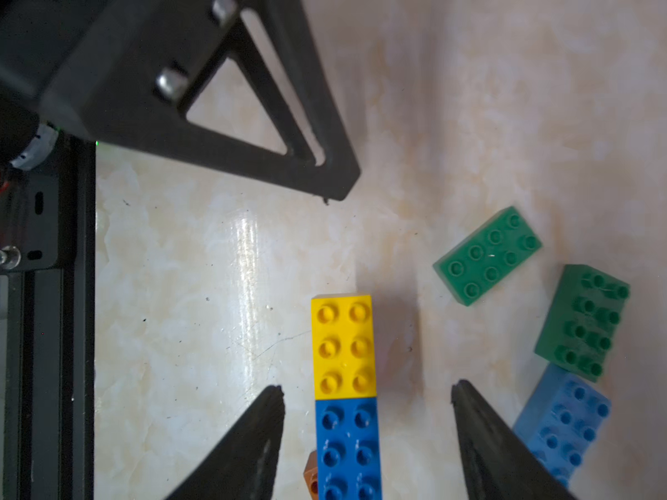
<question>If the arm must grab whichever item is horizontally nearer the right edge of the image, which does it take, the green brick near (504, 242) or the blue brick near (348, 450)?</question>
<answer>the green brick</answer>
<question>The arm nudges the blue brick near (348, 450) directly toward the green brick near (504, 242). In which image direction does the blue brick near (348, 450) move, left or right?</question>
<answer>right</answer>
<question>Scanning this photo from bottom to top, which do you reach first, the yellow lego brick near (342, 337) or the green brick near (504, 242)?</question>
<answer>the yellow lego brick</answer>
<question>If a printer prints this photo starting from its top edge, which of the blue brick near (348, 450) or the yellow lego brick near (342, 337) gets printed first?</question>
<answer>the yellow lego brick</answer>
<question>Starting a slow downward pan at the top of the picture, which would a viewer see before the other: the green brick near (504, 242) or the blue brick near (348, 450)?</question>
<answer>the green brick</answer>
